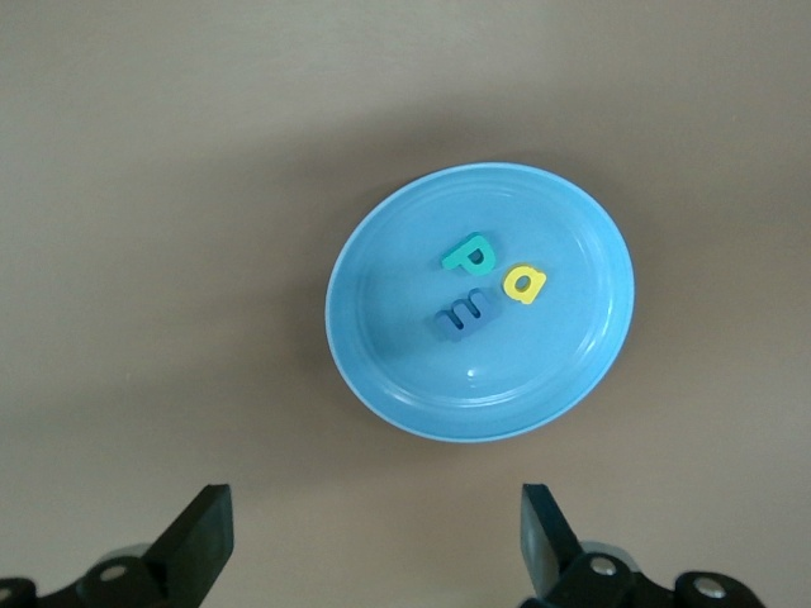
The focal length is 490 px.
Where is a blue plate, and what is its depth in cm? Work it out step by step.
Location: (451, 336)
Opposite edges: (327, 302), (632, 302)
Size in pixels = 632 - 327 = 305 px
Physical size ≈ 19.6 cm
Depth = focal length * physical size / size in pixels = 490 * 19.6 / 305 = 31.5 cm
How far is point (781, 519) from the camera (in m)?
0.45
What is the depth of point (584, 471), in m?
0.41
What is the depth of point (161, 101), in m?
0.27
